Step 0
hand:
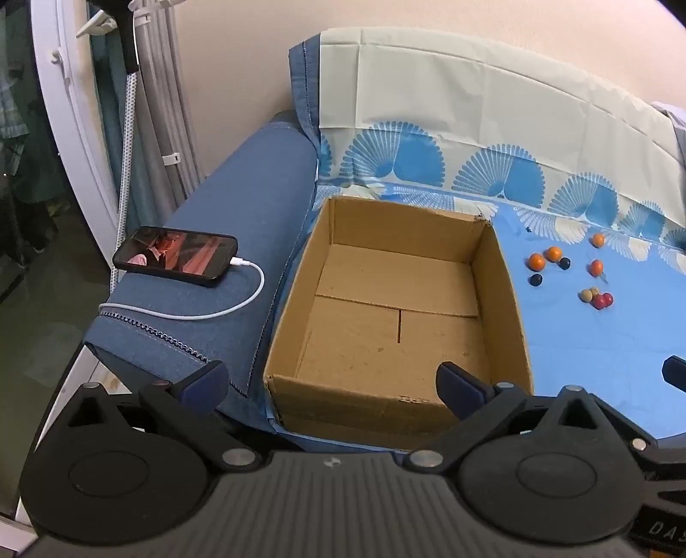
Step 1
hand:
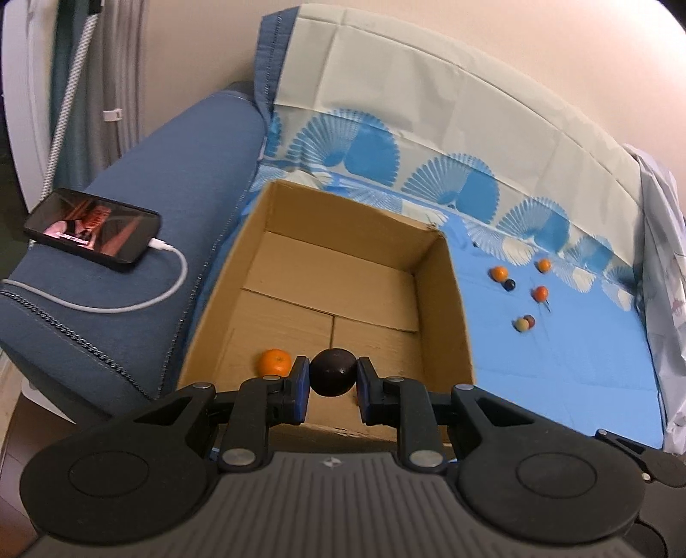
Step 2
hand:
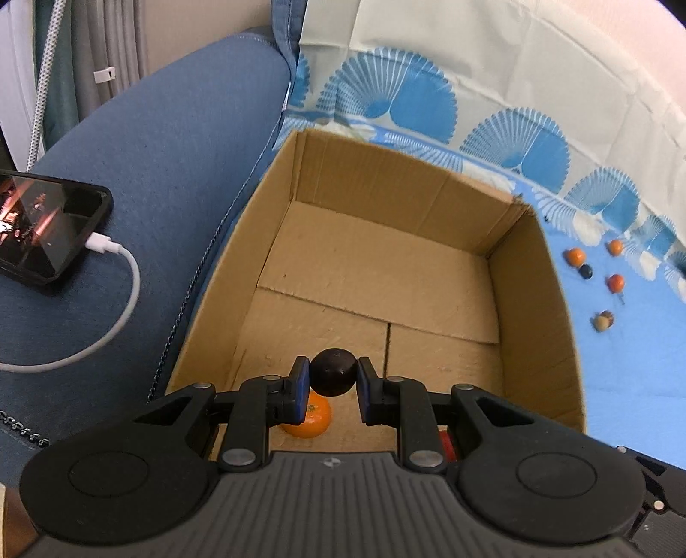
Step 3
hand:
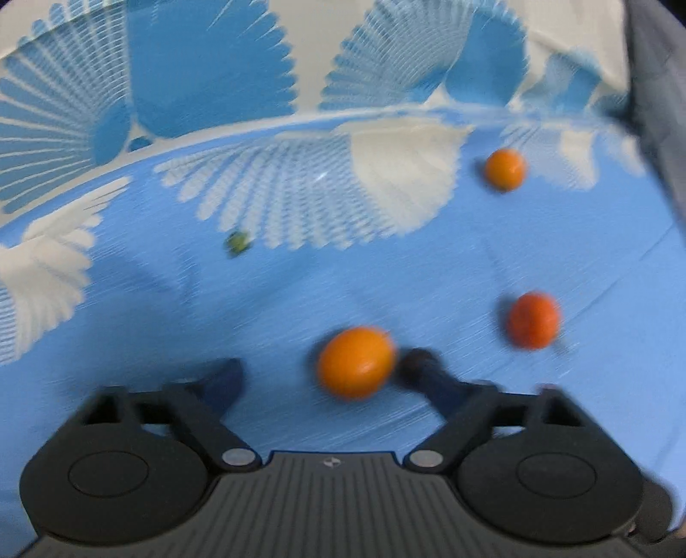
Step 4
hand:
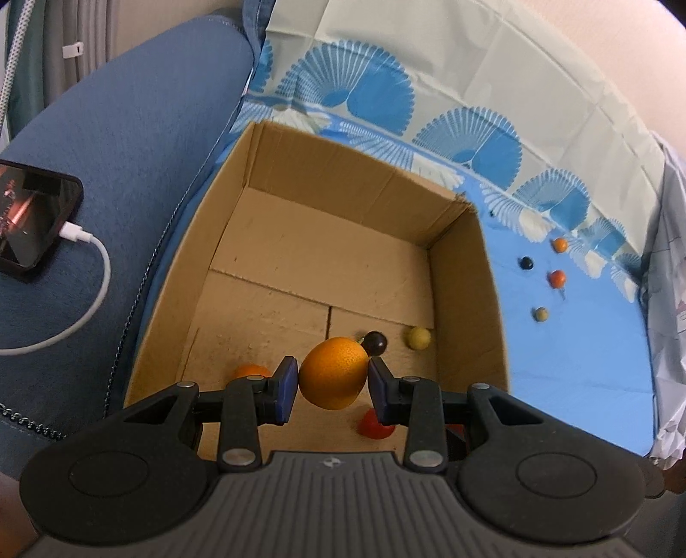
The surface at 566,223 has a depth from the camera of 0.707 meters.
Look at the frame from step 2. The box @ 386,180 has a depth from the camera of 0.327 meters.
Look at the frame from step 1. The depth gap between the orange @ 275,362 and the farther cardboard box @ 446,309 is 0.070 meters.
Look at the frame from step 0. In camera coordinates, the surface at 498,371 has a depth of 0.366 meters.
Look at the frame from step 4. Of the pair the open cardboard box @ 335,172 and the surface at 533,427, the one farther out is the open cardboard box @ 335,172.
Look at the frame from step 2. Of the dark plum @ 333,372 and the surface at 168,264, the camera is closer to the dark plum @ 333,372.
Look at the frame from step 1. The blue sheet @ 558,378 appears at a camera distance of 0.499 meters.
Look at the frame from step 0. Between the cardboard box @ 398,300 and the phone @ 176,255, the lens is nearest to the phone.
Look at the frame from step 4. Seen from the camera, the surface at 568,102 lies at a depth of 0.475 meters.
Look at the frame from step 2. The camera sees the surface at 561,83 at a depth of 0.409 meters.
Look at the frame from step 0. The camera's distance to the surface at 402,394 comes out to 0.379 meters.
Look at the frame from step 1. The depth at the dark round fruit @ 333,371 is 0.134 meters.
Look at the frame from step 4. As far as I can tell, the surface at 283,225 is 0.364 meters from the camera.
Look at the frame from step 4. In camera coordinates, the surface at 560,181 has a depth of 0.619 meters.
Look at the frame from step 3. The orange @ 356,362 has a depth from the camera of 0.145 meters.
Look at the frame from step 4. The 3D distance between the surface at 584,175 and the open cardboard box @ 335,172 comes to 0.703 meters.
